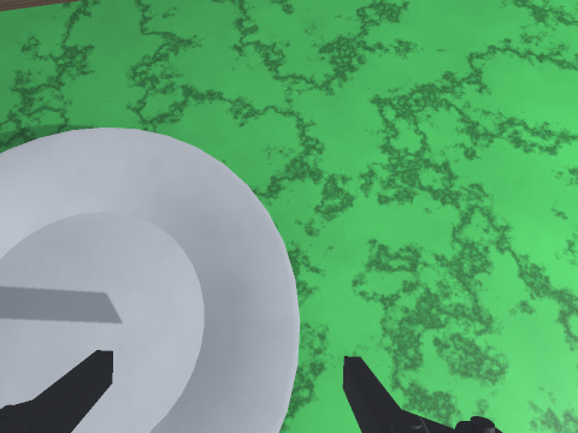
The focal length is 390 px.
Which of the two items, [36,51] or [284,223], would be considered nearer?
[284,223]

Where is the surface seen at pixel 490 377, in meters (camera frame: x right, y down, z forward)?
(0.088, 0.071, 0.177)

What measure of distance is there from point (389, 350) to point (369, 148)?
0.355 feet

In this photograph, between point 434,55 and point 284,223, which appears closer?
point 284,223

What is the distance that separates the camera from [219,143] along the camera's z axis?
221mm

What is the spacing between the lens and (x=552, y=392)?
17.5cm

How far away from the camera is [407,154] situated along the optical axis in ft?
0.725

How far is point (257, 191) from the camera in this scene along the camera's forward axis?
210mm

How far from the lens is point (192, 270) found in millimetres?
187

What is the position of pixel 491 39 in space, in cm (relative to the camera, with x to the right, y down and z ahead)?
(12.9, -11.3, 25.6)

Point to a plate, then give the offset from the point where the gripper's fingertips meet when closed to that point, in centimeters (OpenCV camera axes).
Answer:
[89, 282], offset (-7.9, -1.6, 6.2)

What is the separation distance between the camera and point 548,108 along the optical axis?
23.5cm

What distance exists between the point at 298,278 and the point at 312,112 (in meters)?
0.101

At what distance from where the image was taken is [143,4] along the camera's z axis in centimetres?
26.4

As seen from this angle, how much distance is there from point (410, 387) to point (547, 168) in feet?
0.461

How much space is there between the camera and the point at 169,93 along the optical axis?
0.235 metres

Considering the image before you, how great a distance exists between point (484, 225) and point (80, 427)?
0.212 m
